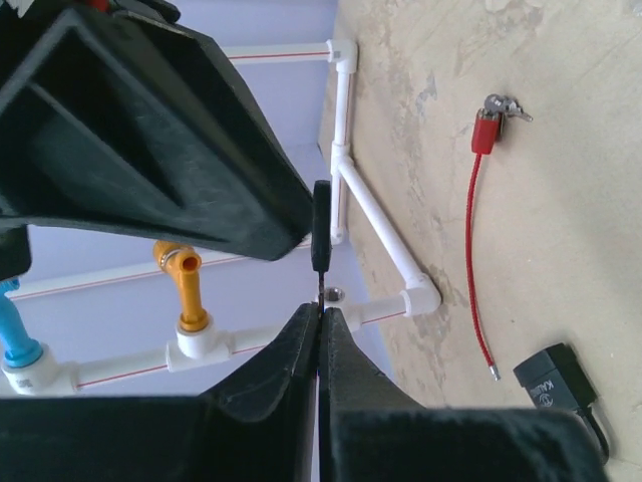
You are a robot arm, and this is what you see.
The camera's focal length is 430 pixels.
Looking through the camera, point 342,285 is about 34.8 in away.
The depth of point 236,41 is 31.2 in.
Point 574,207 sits 12.1 in from the camera.
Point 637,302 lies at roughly 10.5 in from the camera.
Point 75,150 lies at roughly 5.1 in from the camera.
